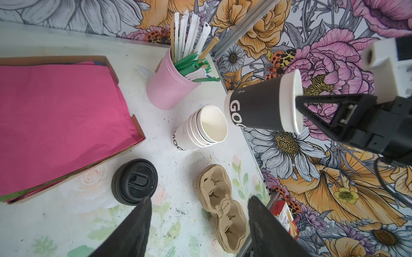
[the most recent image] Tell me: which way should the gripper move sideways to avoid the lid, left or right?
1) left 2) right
2) right
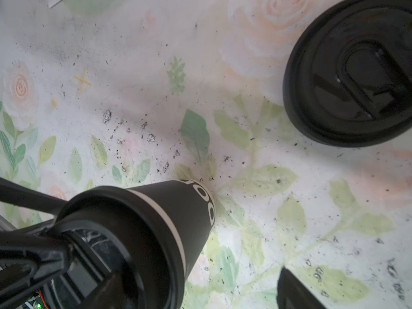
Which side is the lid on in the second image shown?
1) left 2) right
2) right
